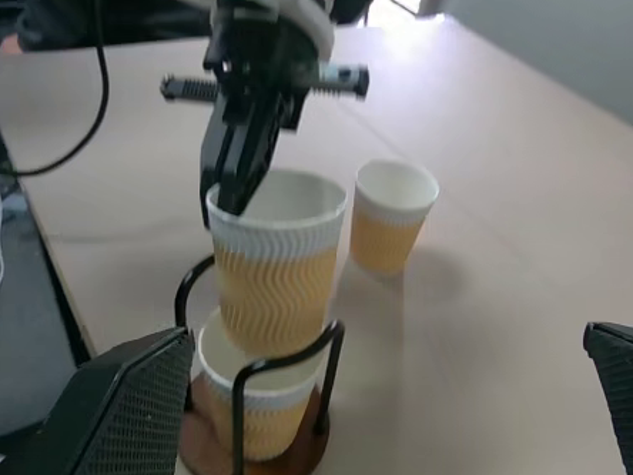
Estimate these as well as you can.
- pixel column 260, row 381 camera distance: 288 millimetres
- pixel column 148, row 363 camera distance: 82 millimetres
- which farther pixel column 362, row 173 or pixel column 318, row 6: pixel column 362, row 173
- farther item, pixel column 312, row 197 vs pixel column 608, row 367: pixel column 312, row 197
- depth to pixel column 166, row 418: 88 millimetres
